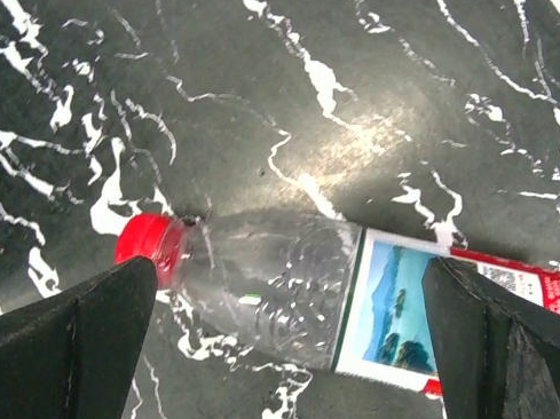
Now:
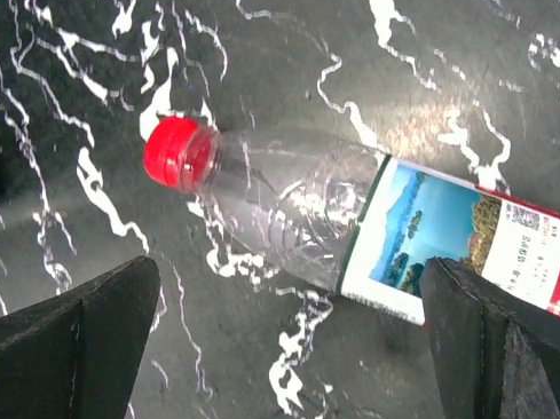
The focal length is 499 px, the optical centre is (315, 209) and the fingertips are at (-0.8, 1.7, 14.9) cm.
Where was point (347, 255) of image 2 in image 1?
[340, 337]
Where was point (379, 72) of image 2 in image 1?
[328, 142]
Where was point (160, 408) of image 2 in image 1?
out of view
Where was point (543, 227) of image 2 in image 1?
[520, 286]
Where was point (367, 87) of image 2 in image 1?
[318, 158]
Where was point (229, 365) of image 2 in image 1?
out of view
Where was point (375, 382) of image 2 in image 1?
out of view
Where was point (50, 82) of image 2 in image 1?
out of view
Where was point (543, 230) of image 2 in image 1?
[520, 290]
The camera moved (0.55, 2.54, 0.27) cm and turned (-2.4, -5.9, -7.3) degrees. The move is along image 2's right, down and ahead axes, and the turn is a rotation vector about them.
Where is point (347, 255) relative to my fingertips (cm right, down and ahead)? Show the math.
In image 1: (340, 337)
Lens distortion: small
Corrected for the turn = (340, 337) rotated by (2.4, 5.9, 7.3) degrees = (376, 321)
Shift in y = 321 - 255 = 66 px
Pixels from centre = 321 - 209 = 112 px
Depth = (focal length * move down - pixels from centre * move ahead) / shift = (499 * 2.54 - 112 * 0.27) / 66 = (1267.46 - 30.24) / 66 = 1237.22 / 66 = 18.7 cm
Right of the camera = (x - centre x) * depth / focal length = (347 - 315) * 18.7 / 499 = 1.2 cm
Down from the camera = (y - centre y) * depth / focal length = (255 - 209) * 18.7 / 499 = 1.7 cm
From the fingertips = (right, down, depth) - fingertips = (1.2, 1.7, 18.7) - (-0.8, 1.7, 14.9) = (2.0, 0.0, 3.8) cm
If I closed now, would that point be between the fingertips? no
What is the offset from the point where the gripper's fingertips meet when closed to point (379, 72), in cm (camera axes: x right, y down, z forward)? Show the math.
In image 1: (328, 142)
Lens distortion: small
Corrected for the turn = (328, 142) rotated by (2.4, 5.9, 7.3) degrees = (390, 125)
Shift in y = 125 - 72 = 53 px
Pixels from centre = 125 - 209 = -84 px
Depth = (focal length * move down - pixels from centre * move ahead) / shift = (499 * 2.54 - (-84) * 0.27) / 53 = (1267.46 - (-22.68)) / 53 = 1290.14 / 53 = 24.3 cm
Right of the camera = (x - centre x) * depth / focal length = (379 - 315) * 24.3 / 499 = 3.1 cm
Down from the camera = (y - centre y) * depth / focal length = (72 - 209) * 24.3 / 499 = -6.7 cm
From the fingertips = (right, down, depth) - fingertips = (3.1, -6.7, 24.3) - (-0.8, 1.7, 14.9) = (3.9, -8.4, 9.4) cm
If I closed now, would that point be between the fingertips? no
